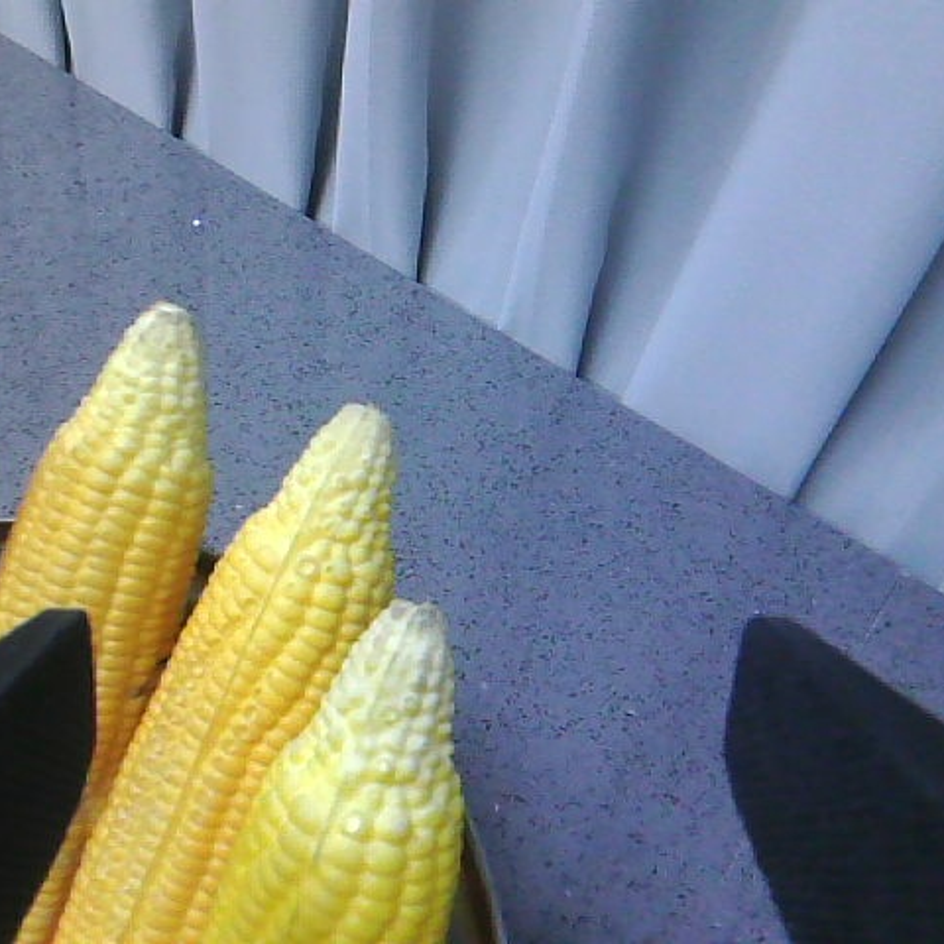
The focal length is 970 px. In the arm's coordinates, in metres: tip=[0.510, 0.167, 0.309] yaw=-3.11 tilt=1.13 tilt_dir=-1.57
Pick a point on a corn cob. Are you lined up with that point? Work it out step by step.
Corn cob: at (297, 589)
Where the gripper would land if it went straight down: (390, 889)
Offset right in the image ≈ -0.022 m
Offset up in the image ≈ 0.060 m
Image right, in the arm's axes = (cos(yaw), sin(yaw)) = (cos(-3.11), sin(-3.11)) = (-1.000, -0.032)
Image up, in the arm's axes = (-sin(yaw), cos(yaw)) = (0.032, -1.000)
Move = offset right × image right + offset up × image up = -0.022 × (-1.000, -0.032) + 0.060 × (0.032, -1.000) = (0.024, -0.059) m
New position = tip + move = (0.510, 0.167) + (0.024, -0.059) = (0.534, 0.108) m
Length of the move = √(0.024² + (-0.059)²) = 0.064 m
Lined up (within 0.02 m)? 0.064 ≥ 0.02, so no
